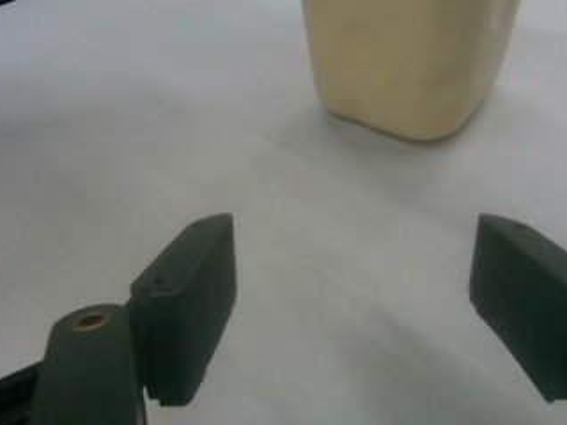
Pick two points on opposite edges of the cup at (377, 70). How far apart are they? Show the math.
Real size ~ 9.3 cm
Edges: (312, 70), (498, 70)
Apparent size = 498 - 312 = 186 px
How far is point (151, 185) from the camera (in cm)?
19.7
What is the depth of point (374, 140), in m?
0.202
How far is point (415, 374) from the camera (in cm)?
12.5
